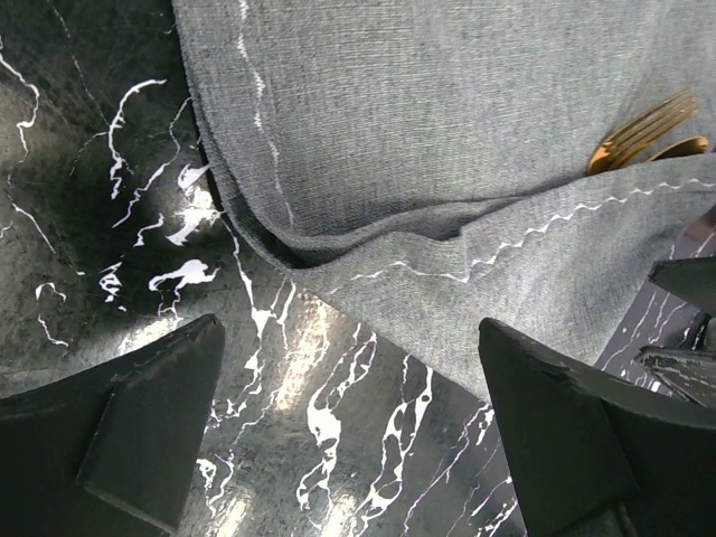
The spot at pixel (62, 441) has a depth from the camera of 3 in.
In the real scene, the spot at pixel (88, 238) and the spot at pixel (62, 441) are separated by 4 in, point to point.
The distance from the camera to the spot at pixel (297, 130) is 6 in.
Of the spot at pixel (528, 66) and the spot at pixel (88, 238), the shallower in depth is the spot at pixel (88, 238).
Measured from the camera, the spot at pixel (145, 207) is 6 in away.
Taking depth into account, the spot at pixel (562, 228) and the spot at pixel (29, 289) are 10 in apart.
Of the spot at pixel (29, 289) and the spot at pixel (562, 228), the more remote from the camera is the spot at pixel (562, 228).
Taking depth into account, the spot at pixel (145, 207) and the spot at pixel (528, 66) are 7 in apart.
